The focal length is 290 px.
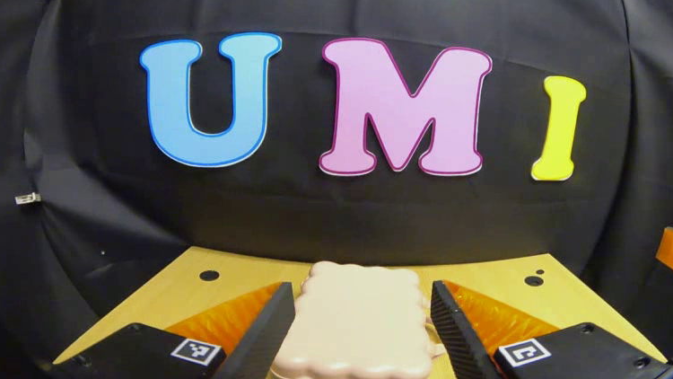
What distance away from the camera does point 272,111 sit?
594mm

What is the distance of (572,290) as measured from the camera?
557mm

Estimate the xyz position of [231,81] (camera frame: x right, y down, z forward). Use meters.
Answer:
(-0.236, -0.258, 0.567)

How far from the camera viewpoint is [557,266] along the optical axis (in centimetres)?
67.8

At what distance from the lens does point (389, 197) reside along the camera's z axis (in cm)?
65.9

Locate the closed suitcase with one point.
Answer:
(355, 338)

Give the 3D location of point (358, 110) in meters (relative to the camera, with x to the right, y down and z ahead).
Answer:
(0.044, -0.185, 0.584)

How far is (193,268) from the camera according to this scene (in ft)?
2.395

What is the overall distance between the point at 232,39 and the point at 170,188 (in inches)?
17.51

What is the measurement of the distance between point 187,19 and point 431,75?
597mm

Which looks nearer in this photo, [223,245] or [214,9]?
[214,9]

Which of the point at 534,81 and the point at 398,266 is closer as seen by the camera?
the point at 534,81

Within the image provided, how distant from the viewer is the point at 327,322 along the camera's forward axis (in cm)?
39.6

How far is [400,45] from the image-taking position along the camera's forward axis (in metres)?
0.536

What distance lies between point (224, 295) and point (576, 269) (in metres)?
1.151

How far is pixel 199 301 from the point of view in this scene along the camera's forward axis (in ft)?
2.005

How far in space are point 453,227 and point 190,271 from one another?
2.366 feet
